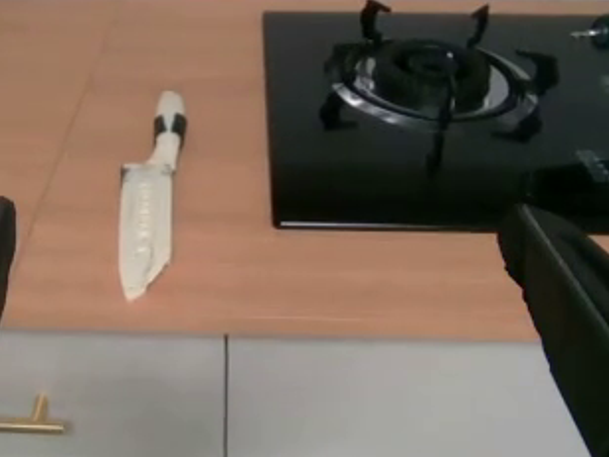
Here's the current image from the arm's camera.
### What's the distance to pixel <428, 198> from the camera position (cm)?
That's 54.4 centimetres.

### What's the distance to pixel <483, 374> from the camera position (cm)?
That's 48.1 centimetres.

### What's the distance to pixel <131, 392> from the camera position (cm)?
That's 49.5 centimetres.

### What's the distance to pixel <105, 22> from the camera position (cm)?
That's 77.7 centimetres.

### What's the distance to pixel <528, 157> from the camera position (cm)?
That's 60.2 centimetres.

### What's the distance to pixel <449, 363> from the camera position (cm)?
That's 46.9 centimetres.

